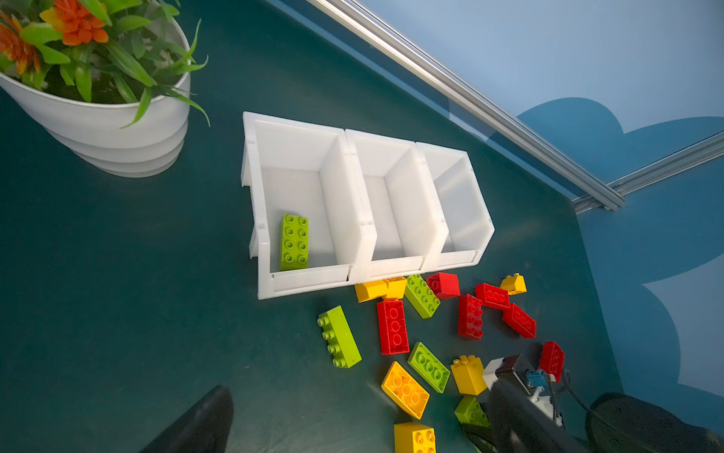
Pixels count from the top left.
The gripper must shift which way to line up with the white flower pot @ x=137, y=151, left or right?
Compared with the jaws, the white flower pot @ x=137, y=151 is off to the left.
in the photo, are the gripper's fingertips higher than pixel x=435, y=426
Yes.
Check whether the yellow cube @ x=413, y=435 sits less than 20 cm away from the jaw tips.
No
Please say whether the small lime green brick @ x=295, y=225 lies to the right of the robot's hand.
No
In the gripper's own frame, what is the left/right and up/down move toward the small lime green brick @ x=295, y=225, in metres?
The alignment correction needed for the small lime green brick @ x=295, y=225 in the gripper's own frame is 0.071 m left and 0.028 m down.
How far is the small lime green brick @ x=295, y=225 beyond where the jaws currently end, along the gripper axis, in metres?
Moving straight along its axis, the tool tip reaches the level of the small lime green brick @ x=295, y=225 after 0.228 m.
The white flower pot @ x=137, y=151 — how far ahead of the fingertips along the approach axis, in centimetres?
In the gripper's forward direction, the gap from the tips to the white flower pot @ x=137, y=151 measures 17.8 cm.
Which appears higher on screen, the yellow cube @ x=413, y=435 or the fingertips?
The fingertips are higher in the camera image.
